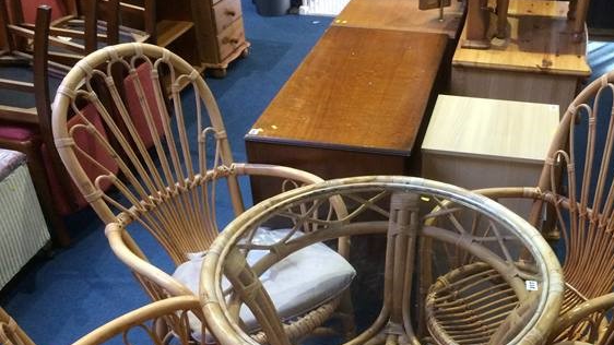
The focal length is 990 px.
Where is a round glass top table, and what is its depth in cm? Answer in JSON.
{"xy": [380, 300], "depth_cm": 213.9}
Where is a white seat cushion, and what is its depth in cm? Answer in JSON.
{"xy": [284, 277], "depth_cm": 218.9}
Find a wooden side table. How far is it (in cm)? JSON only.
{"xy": [352, 105], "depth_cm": 262.1}
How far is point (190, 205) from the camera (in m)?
2.354
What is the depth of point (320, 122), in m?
2.520
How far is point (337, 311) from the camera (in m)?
2.173
